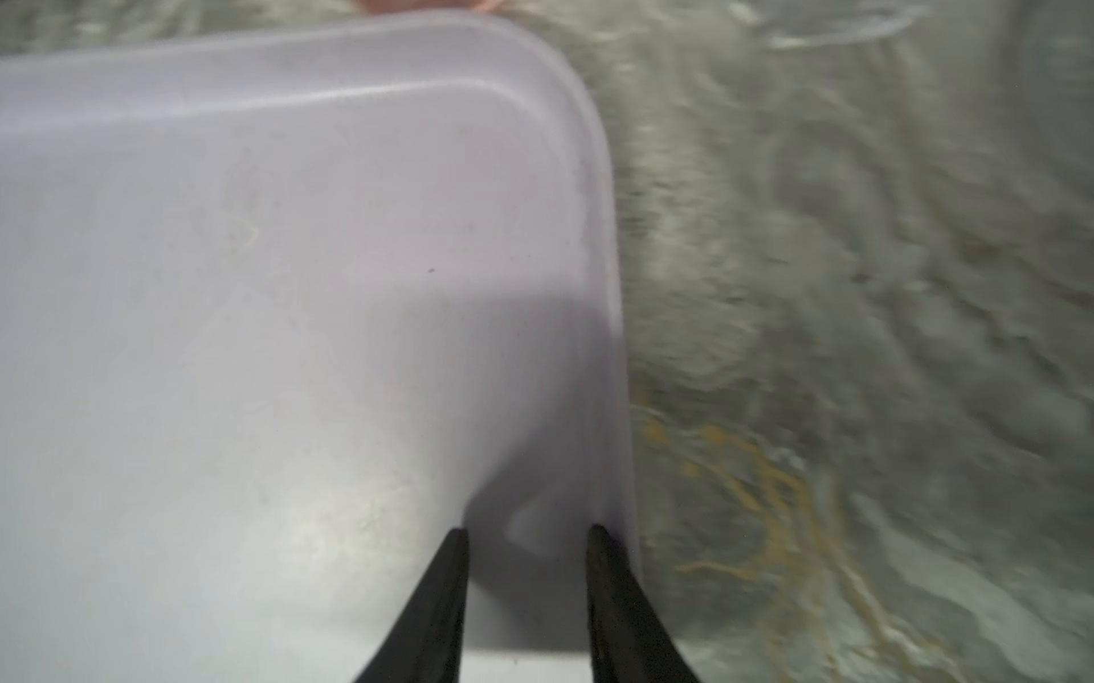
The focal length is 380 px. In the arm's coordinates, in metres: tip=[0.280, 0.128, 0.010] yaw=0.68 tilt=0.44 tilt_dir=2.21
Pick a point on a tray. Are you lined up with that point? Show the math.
Tray: pixel (313, 319)
Spot straight below the gripper: (534, 553)
Offset right in the picture: about -0.055 m
Offset up in the picture: about 0.054 m
Picture right, in the arm's axes = (cos(yaw), sin(yaw)) = (cos(0.68), sin(0.68)) = (0.778, 0.629)
Picture up, in the arm's axes = (-sin(yaw), cos(yaw)) = (-0.629, 0.778)
Move = offset right * picture right + offset up * picture up = -0.055 * (0.778, 0.629) + 0.054 * (-0.629, 0.778) = (-0.077, 0.007) m
Goal = tip + move = (0.280, 0.128) + (-0.077, 0.007) = (0.203, 0.135) m
Distance to move = sqrt((-0.077)^2 + 0.007^2) = 0.077 m
Lined up (within 0.02 m)? 0.077 >= 0.02, so no
